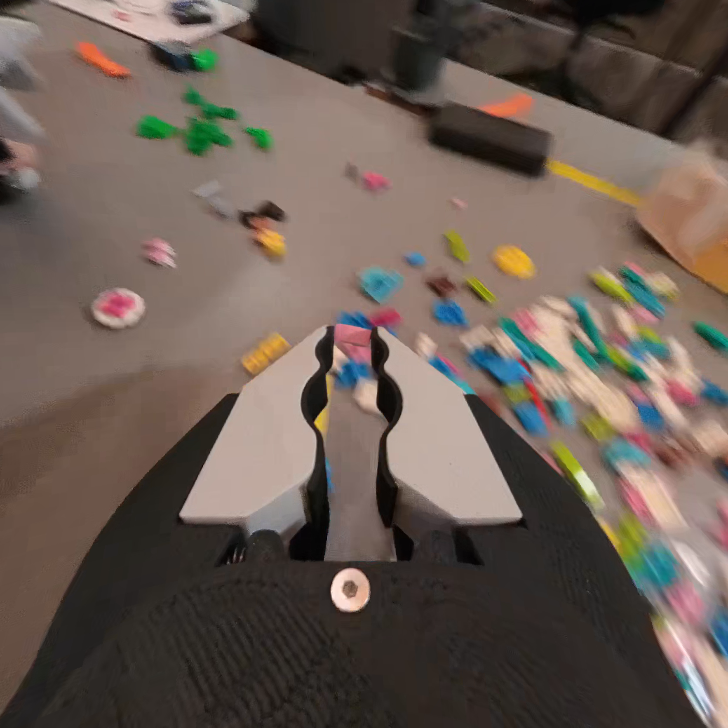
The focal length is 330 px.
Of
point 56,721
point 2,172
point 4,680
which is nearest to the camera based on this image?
point 56,721

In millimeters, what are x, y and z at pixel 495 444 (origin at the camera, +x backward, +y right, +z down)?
(-81, 31, 19)

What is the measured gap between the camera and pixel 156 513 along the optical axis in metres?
0.06

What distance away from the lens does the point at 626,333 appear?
0.26m

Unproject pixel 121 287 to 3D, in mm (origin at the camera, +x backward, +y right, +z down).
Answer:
(-231, -175, -55)

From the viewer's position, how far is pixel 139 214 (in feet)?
0.87

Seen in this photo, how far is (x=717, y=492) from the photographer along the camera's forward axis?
0.21m

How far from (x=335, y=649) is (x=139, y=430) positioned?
0.620 feet

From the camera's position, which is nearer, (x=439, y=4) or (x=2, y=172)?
(x=2, y=172)

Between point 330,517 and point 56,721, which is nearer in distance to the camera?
point 56,721

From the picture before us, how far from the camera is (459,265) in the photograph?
0.28 m

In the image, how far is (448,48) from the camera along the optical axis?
15.82 inches

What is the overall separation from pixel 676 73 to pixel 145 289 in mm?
3910

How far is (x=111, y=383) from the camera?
197 mm

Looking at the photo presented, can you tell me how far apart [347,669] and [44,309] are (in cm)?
28.4

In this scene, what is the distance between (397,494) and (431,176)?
353 millimetres

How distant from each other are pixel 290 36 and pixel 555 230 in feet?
1.66

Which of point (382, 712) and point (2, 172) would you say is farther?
point (2, 172)

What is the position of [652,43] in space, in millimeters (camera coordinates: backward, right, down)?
(-2505, 2122, -2374)

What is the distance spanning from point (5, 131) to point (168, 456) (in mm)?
255

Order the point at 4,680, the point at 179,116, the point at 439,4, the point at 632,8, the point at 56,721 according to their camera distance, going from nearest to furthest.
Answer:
1. the point at 56,721
2. the point at 4,680
3. the point at 179,116
4. the point at 439,4
5. the point at 632,8

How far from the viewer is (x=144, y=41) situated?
0.41 metres

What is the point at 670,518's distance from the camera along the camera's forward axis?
196mm
